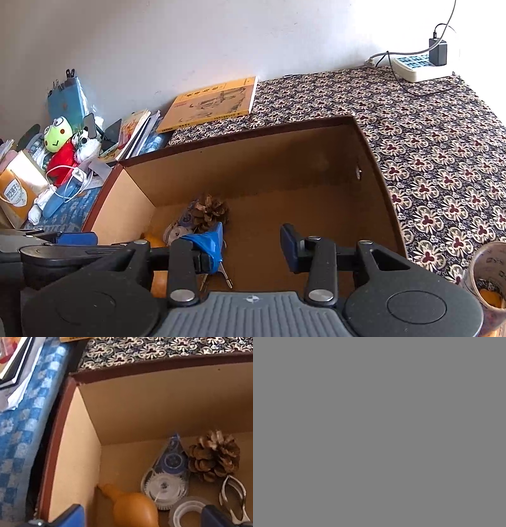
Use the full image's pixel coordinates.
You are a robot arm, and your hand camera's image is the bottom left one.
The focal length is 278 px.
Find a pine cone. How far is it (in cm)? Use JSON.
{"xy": [214, 456], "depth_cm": 24.9}
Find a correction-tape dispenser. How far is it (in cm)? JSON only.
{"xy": [168, 472], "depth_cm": 26.8}
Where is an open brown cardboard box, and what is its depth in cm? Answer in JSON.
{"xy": [251, 403], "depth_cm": 25.9}
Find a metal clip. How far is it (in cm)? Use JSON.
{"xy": [234, 497], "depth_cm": 24.6}
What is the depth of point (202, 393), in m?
0.248
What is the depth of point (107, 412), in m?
0.264
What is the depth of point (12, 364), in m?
0.445
